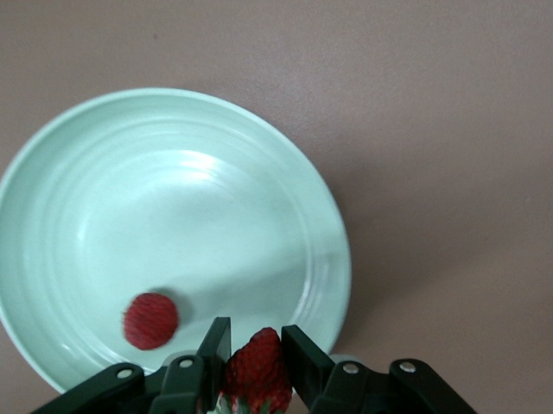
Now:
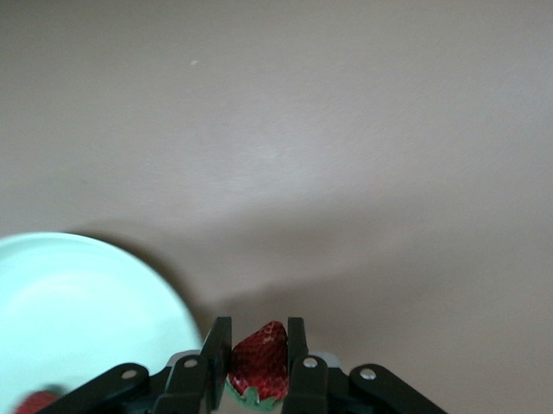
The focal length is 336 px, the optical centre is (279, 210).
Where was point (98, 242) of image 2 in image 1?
[199, 95]
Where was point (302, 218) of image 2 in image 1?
[445, 47]
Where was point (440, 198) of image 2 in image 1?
out of view
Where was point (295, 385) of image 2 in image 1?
on the gripper
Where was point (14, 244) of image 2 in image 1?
[92, 114]
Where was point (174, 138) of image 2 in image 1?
out of view
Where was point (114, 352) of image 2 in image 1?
[227, 243]
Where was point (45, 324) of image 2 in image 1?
[140, 220]
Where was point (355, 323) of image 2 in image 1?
[516, 177]
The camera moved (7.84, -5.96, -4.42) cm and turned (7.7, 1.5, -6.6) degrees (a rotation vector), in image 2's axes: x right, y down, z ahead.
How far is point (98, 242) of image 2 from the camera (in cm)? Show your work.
In image 1: (199, 95)
Lens distortion: small
With the camera's turn undone = (199, 95) rotated by (-7.7, -1.5, 6.6) degrees = (204, 134)
Disparity in y = 134 - 242 = -108 px
Pixels from centre = 134 - 210 = -76 px
Depth = (focal length * move down - pixels from centre * move ahead) / disparity = (336 * (-5.96) - (-76) * (-4.42)) / (-108) = (-2002.56 - 335.92) / (-108) = -2338.48 / (-108) = 21.7 cm
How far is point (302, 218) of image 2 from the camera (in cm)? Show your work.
In image 1: (445, 47)
Lens distortion: small
With the camera's turn undone = (445, 47) rotated by (-7.7, -1.5, 6.6) degrees = (440, 119)
Disparity in x = 440 - 302 = 138 px
Pixels from centre = 440 - 279 = 161 px
Depth = (focal length * move right - pixels from centre * move ahead) / disparity = (336 * 7.84 - 161 * (-4.42)) / 138 = (2634.24 - (-711.62)) / 138 = 3345.86 / 138 = 24.2 cm
